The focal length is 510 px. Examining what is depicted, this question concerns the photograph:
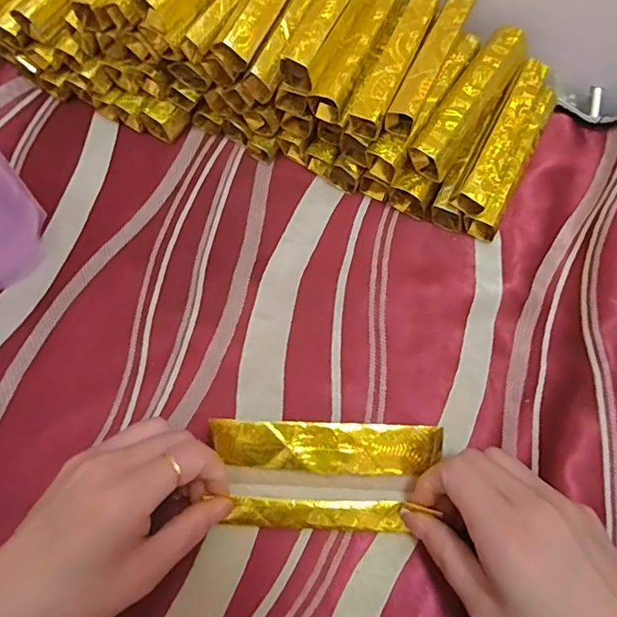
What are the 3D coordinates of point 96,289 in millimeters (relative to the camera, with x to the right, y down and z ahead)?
(-141, -13, 338)

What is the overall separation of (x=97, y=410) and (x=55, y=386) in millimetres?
33

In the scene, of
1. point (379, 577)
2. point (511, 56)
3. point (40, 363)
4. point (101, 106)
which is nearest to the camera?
point (379, 577)

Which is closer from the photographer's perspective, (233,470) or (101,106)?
(233,470)

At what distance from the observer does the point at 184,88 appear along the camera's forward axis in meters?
0.35

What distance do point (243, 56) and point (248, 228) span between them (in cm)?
10.8

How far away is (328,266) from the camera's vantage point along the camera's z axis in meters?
0.34

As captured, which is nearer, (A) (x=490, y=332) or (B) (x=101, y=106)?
(A) (x=490, y=332)

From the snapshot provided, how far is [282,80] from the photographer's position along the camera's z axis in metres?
0.32

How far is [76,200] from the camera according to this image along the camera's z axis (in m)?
0.36

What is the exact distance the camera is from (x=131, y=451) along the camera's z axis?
25.0 cm

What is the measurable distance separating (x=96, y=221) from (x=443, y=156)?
0.24 m

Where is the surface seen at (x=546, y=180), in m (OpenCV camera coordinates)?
(0.178, -0.096, 0.376)

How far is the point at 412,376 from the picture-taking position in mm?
314

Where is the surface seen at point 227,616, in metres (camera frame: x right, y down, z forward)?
(-0.042, 0.160, 0.266)

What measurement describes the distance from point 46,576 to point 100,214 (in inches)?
9.16

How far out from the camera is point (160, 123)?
369 millimetres

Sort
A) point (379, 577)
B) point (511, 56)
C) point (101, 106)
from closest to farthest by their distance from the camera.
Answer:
point (379, 577) < point (511, 56) < point (101, 106)

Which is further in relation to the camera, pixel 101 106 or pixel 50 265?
pixel 101 106

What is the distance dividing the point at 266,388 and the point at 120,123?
239mm

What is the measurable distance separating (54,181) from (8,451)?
18.9 cm

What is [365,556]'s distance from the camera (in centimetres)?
27.6

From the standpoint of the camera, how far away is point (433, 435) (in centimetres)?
28.4
